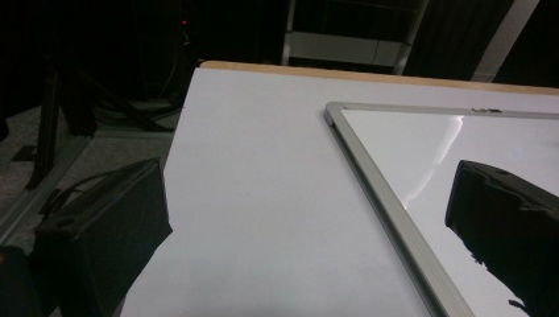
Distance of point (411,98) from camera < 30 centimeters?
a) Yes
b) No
b)

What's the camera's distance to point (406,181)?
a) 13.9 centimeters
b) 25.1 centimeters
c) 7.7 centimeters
b)

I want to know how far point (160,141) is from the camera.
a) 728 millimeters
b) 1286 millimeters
b)

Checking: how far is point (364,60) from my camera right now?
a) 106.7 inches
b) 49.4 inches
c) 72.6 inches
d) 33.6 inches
c)

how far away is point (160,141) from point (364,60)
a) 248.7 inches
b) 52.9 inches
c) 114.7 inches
b)

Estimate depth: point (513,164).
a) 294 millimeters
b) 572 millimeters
a)

